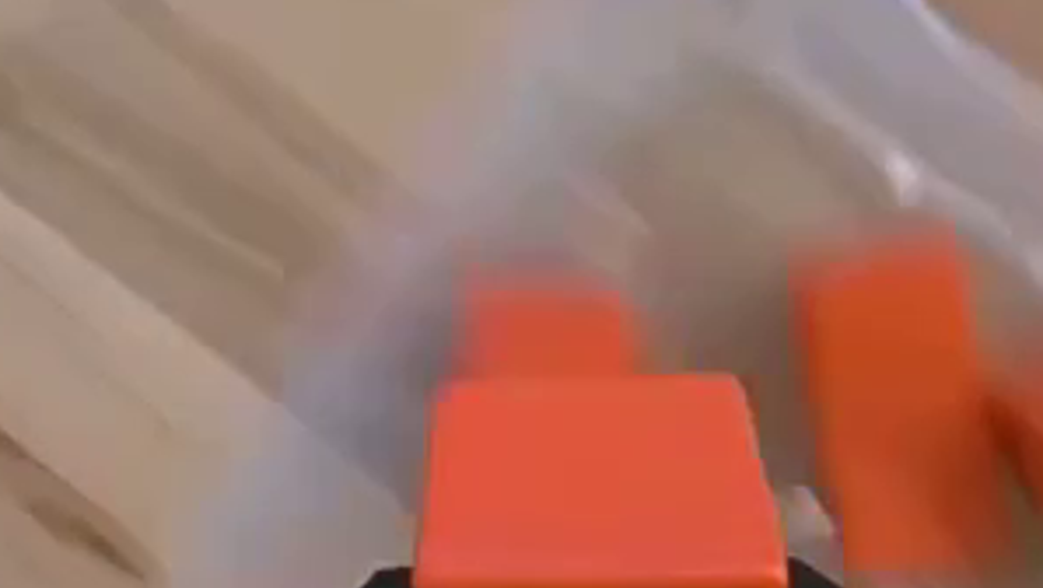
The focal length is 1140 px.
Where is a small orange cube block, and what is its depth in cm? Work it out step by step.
Pixel: (596, 582)
Endpoints: (414, 586), (785, 586)
Apparent size = 785 - 414 = 371 px
Real size ≈ 3.0 cm
Distance from the camera = focal length × real size / apparent size = 1140 × 3.0 / 371 = 9.2 cm
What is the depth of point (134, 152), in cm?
23.8
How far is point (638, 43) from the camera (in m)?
0.220
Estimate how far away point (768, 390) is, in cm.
22.6
